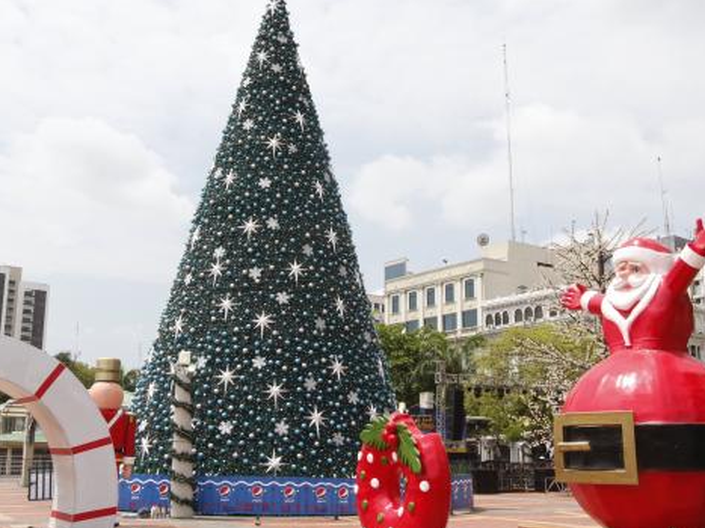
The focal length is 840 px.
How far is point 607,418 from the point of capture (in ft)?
26.2

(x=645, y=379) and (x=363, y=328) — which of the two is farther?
(x=363, y=328)

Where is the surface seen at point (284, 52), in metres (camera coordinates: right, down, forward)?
(-1.71, -5.32, 21.08)

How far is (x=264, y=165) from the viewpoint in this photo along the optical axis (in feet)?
65.4

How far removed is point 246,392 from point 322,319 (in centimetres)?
239

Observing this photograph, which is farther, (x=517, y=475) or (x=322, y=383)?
(x=517, y=475)

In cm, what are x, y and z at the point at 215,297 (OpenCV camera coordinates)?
(-311, 77, 1907)

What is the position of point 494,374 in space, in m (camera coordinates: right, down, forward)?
(8.31, 6.50, 49.65)

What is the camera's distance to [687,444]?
7662 mm

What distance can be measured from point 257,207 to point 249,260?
1293 millimetres

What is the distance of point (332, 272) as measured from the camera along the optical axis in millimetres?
19628

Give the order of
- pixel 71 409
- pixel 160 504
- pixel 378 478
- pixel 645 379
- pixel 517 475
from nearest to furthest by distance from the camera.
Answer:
1. pixel 645 379
2. pixel 378 478
3. pixel 71 409
4. pixel 160 504
5. pixel 517 475

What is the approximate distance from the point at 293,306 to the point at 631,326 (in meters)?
11.2

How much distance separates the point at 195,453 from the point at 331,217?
6268 millimetres

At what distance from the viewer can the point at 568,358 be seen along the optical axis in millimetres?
21541

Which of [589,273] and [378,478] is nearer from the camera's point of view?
[378,478]

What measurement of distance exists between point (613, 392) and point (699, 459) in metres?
0.95

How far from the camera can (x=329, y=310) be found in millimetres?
19219

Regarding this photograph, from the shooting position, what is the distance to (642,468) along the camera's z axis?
772 cm

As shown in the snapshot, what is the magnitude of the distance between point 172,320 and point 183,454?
3.39 metres

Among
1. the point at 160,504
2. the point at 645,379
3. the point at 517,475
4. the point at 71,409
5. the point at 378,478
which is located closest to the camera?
the point at 645,379

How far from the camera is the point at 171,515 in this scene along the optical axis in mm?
17933

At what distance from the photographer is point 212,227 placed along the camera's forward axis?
19.8m
